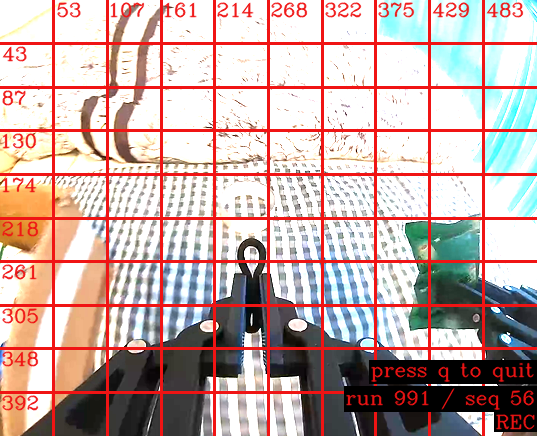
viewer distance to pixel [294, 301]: 26.9 centimetres
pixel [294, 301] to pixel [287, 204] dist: 15.8 centimetres
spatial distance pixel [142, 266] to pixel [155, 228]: 6.7 centimetres
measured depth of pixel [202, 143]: 38.6 centimetres
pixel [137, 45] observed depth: 44.2 centimetres
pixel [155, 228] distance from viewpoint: 31.9 centimetres
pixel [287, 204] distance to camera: 37.1 centimetres
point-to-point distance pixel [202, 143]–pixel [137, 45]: 42.5 centimetres
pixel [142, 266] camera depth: 27.4 centimetres
